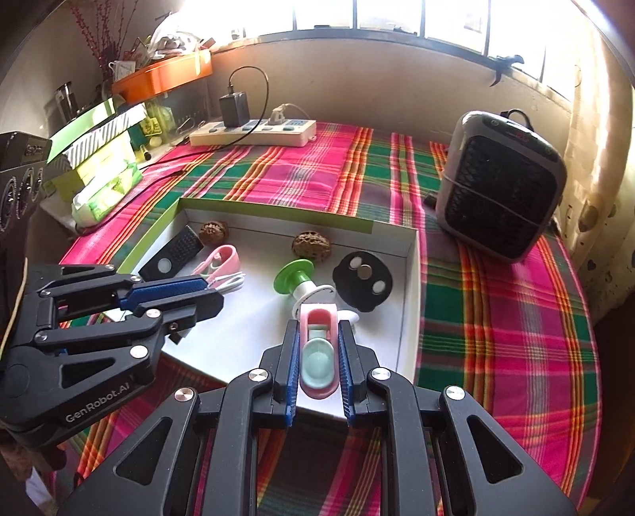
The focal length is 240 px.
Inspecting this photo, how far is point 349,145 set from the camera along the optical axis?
0.37 metres

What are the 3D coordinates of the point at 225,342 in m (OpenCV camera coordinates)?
(-0.066, 0.056, 0.164)

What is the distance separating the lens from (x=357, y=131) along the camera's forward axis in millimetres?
411

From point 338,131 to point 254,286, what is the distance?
0.36m

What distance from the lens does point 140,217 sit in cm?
26.9

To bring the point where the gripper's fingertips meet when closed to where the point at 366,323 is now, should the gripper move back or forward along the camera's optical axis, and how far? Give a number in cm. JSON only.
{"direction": "forward", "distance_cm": 4.1}

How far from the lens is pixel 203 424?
0.06 m

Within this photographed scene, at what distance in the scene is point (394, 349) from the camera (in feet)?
0.51

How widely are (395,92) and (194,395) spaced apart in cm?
56.6

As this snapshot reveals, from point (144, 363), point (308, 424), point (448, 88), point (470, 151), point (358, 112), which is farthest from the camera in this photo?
point (358, 112)

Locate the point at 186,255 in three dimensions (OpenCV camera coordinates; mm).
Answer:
(-117, -10, 199)

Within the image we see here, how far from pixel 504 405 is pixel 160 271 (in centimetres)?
30.0

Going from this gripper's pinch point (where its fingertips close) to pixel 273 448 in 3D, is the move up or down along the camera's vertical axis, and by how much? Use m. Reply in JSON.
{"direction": "down", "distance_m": 0.076}

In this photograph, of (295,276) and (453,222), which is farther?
(453,222)

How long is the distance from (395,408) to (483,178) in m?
0.20

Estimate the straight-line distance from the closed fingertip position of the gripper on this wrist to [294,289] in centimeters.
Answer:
4.4

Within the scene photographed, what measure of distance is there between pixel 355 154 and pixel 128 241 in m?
0.34

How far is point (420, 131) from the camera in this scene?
44.2 centimetres

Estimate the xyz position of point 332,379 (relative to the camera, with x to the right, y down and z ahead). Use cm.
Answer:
(0.7, 4.8, 9.5)

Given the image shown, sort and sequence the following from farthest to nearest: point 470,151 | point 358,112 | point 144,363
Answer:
point 358,112 → point 470,151 → point 144,363

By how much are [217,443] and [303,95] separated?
0.60 meters

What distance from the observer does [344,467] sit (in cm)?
11.0

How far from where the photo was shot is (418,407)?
61 millimetres

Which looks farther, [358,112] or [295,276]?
[358,112]

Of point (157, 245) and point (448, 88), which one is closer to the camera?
point (157, 245)

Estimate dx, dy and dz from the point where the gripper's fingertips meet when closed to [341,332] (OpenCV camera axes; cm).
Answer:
(1.0, -0.7, -2.3)

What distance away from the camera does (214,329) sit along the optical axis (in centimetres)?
17.0
